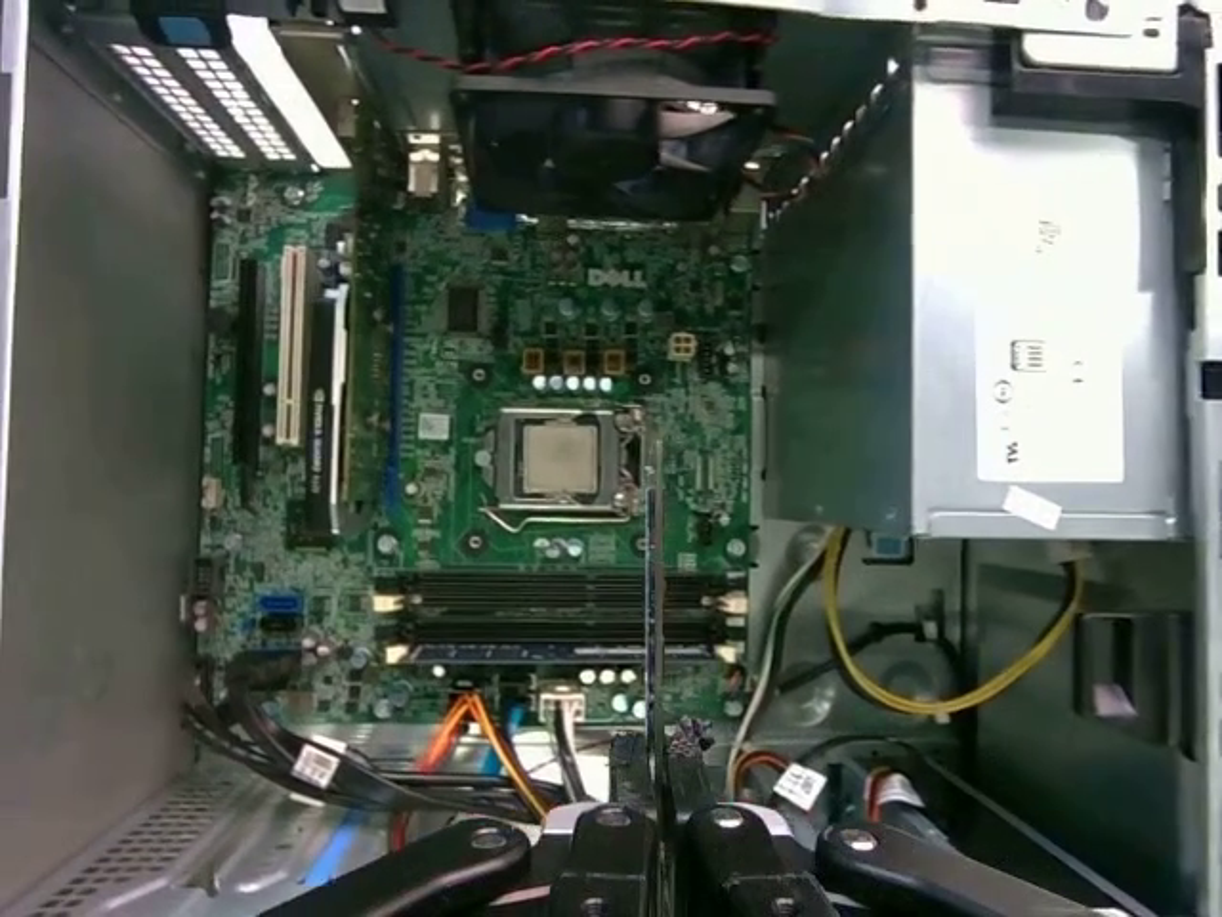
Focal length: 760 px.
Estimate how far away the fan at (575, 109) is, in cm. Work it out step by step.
True size ~ 8.8 cm
Endpoints: (455, 107), (770, 113)
Size in pixels = sqrt((770 - 455)**2 + (113 - 107)**2) = 315 px
Depth = focal length * true size / size in pixels = 760 * 8.8 / 315 = 21.2 cm
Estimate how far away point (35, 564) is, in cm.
23.0
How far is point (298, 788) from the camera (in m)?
0.270
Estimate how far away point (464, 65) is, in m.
0.208
